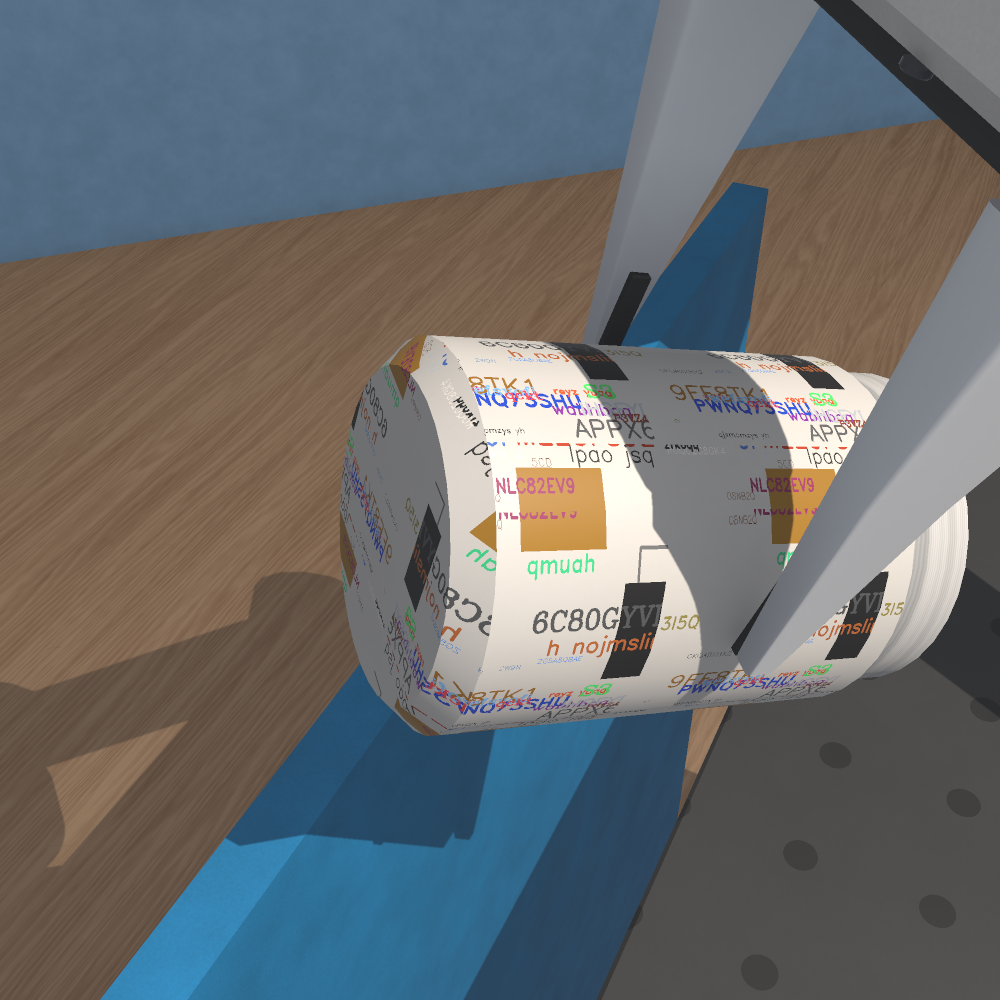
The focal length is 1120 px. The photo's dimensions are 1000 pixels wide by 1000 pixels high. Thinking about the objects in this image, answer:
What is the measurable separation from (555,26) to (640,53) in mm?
213

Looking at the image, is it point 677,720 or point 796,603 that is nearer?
point 796,603

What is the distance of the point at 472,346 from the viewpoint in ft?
0.694

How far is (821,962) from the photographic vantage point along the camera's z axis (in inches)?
16.11

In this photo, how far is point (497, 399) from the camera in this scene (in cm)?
19.8

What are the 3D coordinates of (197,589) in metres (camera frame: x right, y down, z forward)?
(-0.444, 0.131, 1.644)

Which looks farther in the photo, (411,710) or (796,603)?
(411,710)

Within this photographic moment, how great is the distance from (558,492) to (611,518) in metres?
0.011

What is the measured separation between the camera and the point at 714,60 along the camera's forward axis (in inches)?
8.43

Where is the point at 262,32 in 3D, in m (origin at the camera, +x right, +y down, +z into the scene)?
(-0.470, -0.926, 2.221)

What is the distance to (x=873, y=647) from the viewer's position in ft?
0.765

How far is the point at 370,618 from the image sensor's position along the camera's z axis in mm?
233

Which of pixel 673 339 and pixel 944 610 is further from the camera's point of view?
pixel 673 339

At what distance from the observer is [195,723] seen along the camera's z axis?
1463 mm

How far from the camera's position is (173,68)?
7.276ft

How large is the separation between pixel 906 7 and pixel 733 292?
458 mm

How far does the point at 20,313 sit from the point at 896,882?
216.7 centimetres
